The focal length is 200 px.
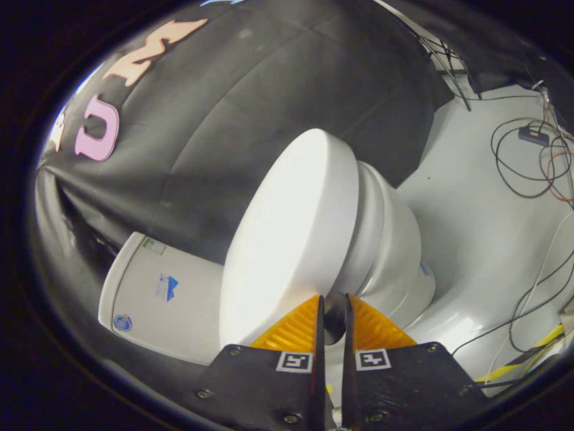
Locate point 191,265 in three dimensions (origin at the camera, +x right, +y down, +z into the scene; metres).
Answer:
(-0.277, 0.153, 0.511)

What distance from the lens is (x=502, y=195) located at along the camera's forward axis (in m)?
0.273

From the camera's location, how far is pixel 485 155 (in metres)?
0.348

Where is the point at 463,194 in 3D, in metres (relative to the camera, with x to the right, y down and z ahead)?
(0.456, -0.071, 0.382)

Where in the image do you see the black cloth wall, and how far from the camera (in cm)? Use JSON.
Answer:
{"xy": [229, 115], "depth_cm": 52.3}

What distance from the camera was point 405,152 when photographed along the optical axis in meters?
0.605

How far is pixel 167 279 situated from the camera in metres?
0.425

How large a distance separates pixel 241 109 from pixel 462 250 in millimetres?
721

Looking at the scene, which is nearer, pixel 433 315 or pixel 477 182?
pixel 433 315

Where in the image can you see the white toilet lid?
(291,238)

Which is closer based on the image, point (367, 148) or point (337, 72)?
point (337, 72)

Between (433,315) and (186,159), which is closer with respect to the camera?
(433,315)

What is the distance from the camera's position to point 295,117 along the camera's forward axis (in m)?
0.534

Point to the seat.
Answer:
(368, 221)

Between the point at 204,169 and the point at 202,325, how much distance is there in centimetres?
52.6

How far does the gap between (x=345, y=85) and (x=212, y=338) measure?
0.828m

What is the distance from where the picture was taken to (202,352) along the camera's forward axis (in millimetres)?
306

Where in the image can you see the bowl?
(400, 263)

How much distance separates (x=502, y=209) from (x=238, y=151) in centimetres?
75.0

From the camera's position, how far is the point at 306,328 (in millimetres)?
95

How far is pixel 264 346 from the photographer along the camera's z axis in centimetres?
8.0
